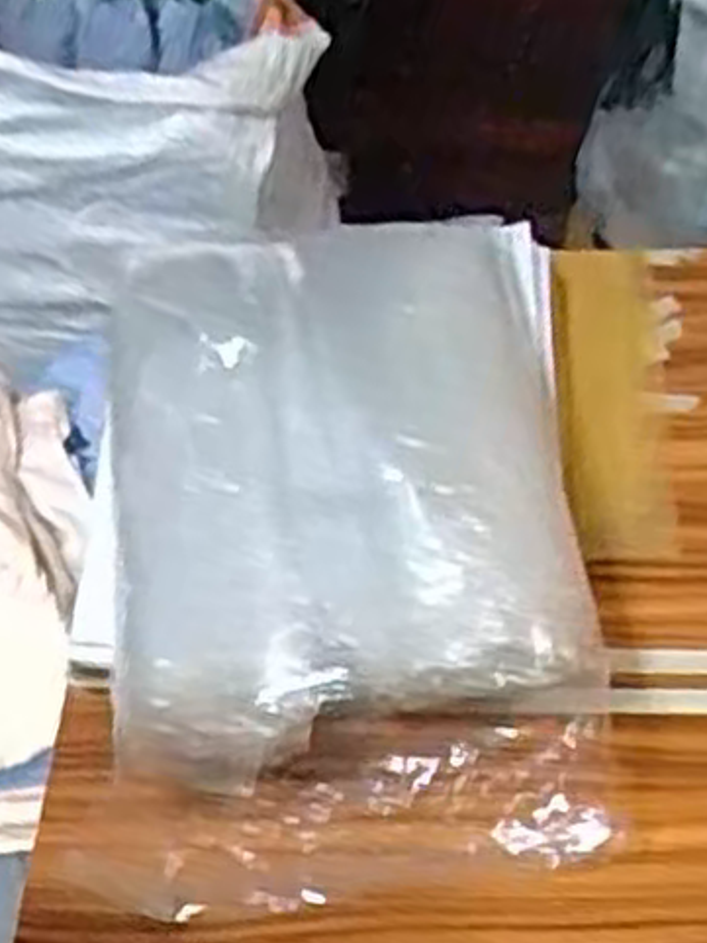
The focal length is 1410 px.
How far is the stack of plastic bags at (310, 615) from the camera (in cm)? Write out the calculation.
Endpoints: (340, 228), (340, 902)
Physical span: about 28.4 cm
Span in pixels = 902 - 228 = 674 px
Depth = focal length * physical span / span in pixels = 1410 * 28.4 / 674 = 59.4 cm
